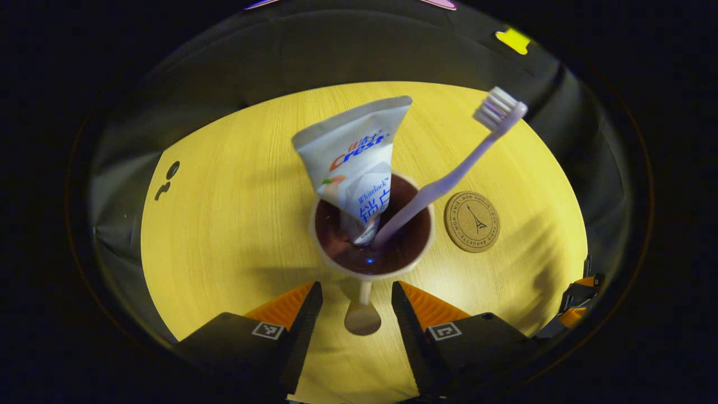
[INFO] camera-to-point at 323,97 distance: 30.2 cm
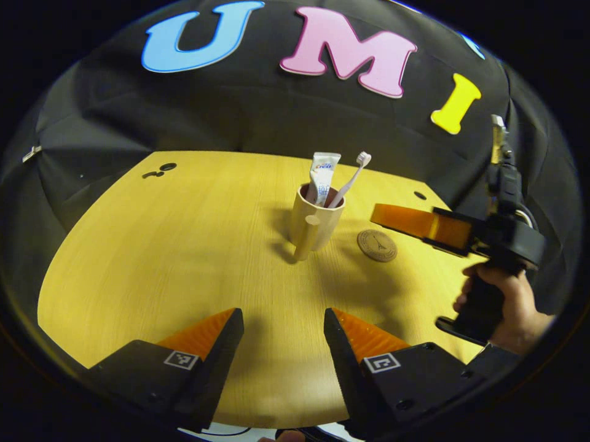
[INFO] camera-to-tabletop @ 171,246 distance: 28.1 cm
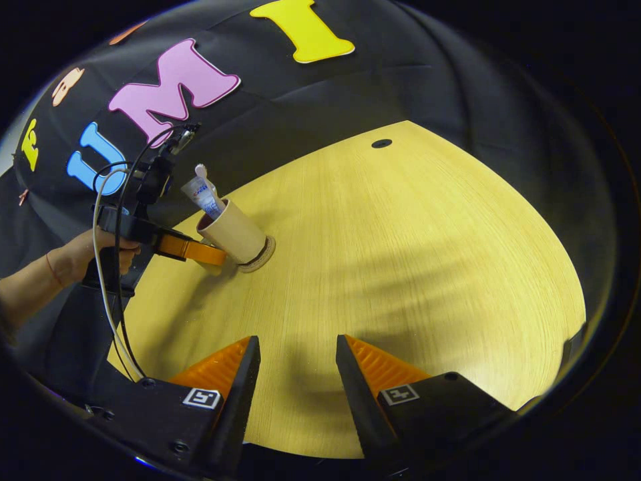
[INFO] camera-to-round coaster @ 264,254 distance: 36.5 cm
